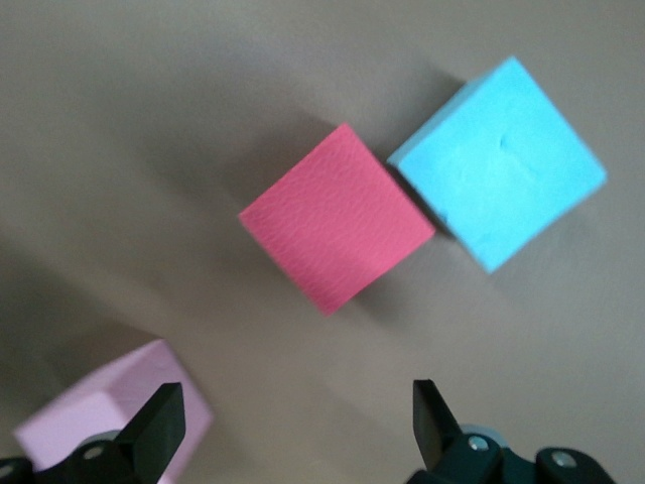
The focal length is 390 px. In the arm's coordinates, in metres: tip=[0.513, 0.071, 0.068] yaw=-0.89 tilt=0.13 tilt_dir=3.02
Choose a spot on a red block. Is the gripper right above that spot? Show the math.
Red block: pixel (337, 217)
Where the gripper would land: (317, 318)
Error right in the picture ≈ 0.016 m
Error up in the picture ≈ 0.069 m
Picture right, in the arm's axes = (cos(yaw), sin(yaw)) = (cos(-0.89), sin(-0.89)) = (0.629, -0.777)
Picture up, in the arm's axes = (-sin(yaw), cos(yaw)) = (0.777, 0.629)
Move = error right * picture right + error up * picture up = 0.016 * (0.629, -0.777) + 0.069 * (0.777, 0.629) = (0.064, 0.031) m
Target = tip + move = (0.513, 0.071) + (0.064, 0.031) = (0.577, 0.102) m
Distance to move = sqrt(0.064^2 + 0.031^2) = 0.071 m
Lined up (within 0.02 m)? 0.071 >= 0.02, so no
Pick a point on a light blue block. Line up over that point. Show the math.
Light blue block: pixel (499, 162)
Where the gripper would land: (317, 318)
Error right in the picture ≈ 0.079 m
Error up in the picture ≈ 0.091 m
Picture right, in the arm's axes = (cos(yaw), sin(yaw)) = (cos(-0.89), sin(-0.89)) = (0.629, -0.777)
Picture up, in the arm's axes = (-sin(yaw), cos(yaw)) = (0.777, 0.629)
Move = error right * picture right + error up * picture up = 0.079 * (0.629, -0.777) + 0.091 * (0.777, 0.629) = (0.120, -0.004) m
Target = tip + move = (0.513, 0.071) + (0.120, -0.004) = (0.633, 0.067) m
Distance to move = sqrt(0.120^2 + (-0.004)^2) = 0.120 m
Lined up before the move (within 0.02 m)? 0.120 >= 0.02, so no
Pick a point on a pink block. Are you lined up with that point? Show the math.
Pink block: pixel (102, 419)
Where the gripper would land: (317, 318)
Error right in the picture ≈ -0.101 m
Error up in the picture ≈ -0.033 m
Picture right, in the arm's axes = (cos(yaw), sin(yaw)) = (cos(-0.89), sin(-0.89)) = (0.629, -0.777)
Picture up, in the arm's axes = (-sin(yaw), cos(yaw)) = (0.777, 0.629)
Move = error right * picture right + error up * picture up = -0.101 * (0.629, -0.777) + (-0.033) * (0.777, 0.629) = (-0.089, 0.058) m
Target = tip + move = (0.513, 0.071) + (-0.089, 0.058) = (0.424, 0.129) m
Distance to move = sqrt((-0.089)^2 + 0.058^2) = 0.106 m
Lined up (within 0.02 m)? 0.106 >= 0.02, so no
